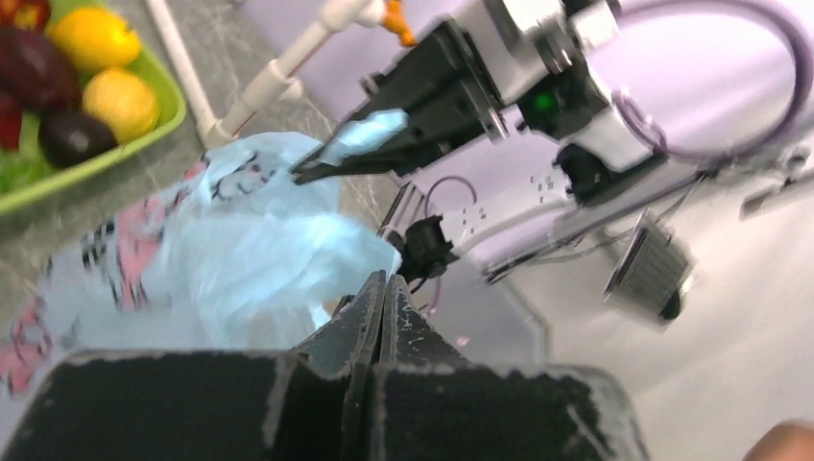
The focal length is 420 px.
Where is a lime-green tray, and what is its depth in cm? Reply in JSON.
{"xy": [148, 67], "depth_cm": 48.2}
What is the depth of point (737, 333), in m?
1.154
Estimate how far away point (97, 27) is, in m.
0.431
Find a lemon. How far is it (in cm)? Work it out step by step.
Position in the image: (120, 100)
Endpoints: (104, 122), (143, 81)
Apparent size = sqrt((143 - 104)**2 + (122 - 81)**2) = 57 px
Physical size ~ 6.3 cm
Depth = focal length * physical size / apparent size = 420 * 6.3 / 57 = 46.4 cm
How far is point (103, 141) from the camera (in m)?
0.419
